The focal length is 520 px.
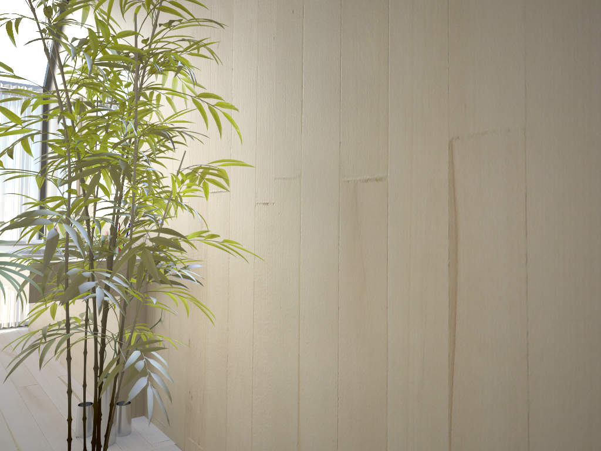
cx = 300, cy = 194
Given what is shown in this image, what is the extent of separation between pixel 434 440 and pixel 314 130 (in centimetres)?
88

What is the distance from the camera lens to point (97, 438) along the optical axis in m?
1.44

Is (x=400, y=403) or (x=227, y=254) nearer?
(x=400, y=403)

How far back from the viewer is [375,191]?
134 cm

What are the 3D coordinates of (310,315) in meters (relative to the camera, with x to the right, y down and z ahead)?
(0.03, 0.36, 1.53)

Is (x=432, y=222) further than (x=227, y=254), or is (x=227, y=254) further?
(x=227, y=254)

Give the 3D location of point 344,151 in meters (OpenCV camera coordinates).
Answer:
(0.12, -0.12, 1.44)

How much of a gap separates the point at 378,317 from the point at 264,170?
68 cm

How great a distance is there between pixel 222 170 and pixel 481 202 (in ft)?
2.78

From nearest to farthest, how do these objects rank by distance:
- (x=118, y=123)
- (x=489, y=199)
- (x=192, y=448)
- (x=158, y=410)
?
1. (x=489, y=199)
2. (x=118, y=123)
3. (x=192, y=448)
4. (x=158, y=410)

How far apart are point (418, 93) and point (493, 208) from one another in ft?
1.11

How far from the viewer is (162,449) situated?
86.7 inches

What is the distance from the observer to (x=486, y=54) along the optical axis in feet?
3.57

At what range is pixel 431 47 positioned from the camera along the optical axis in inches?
47.5

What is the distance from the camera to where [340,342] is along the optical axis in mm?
1423

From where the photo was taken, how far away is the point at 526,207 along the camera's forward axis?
1004 millimetres

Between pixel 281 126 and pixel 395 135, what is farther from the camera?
pixel 281 126

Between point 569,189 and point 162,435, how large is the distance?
2.10m

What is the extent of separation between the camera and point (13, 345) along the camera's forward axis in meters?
3.94

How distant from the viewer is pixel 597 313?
0.89m

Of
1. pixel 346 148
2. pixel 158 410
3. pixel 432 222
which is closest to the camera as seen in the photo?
pixel 432 222

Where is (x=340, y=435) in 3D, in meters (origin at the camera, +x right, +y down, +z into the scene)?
(0.11, 0.65, 1.41)

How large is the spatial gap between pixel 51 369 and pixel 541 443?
10.5 ft
